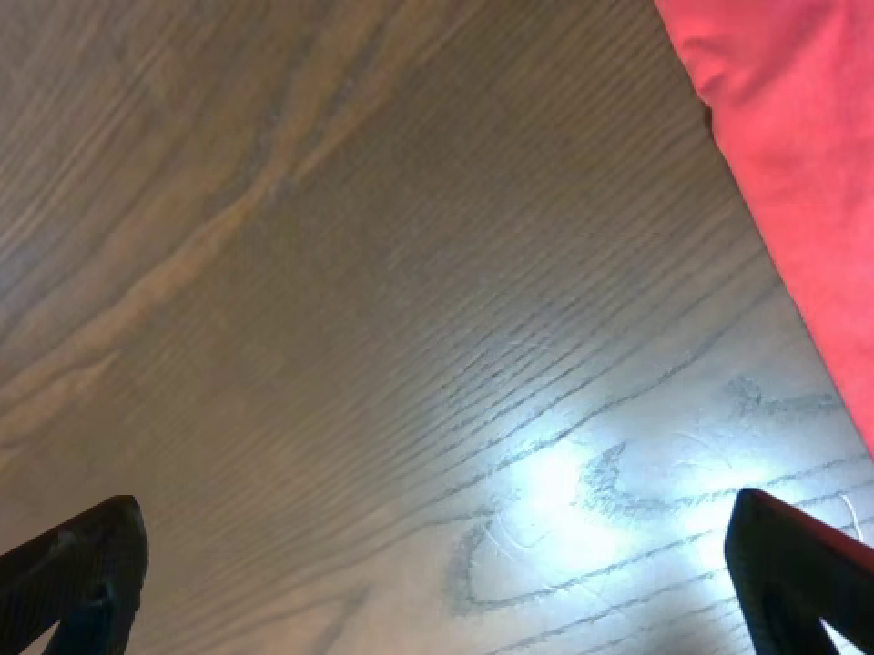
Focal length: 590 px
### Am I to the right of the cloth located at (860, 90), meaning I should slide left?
no

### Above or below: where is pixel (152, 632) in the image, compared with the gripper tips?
below

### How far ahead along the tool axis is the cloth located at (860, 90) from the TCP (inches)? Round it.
6 inches

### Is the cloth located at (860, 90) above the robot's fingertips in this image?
yes

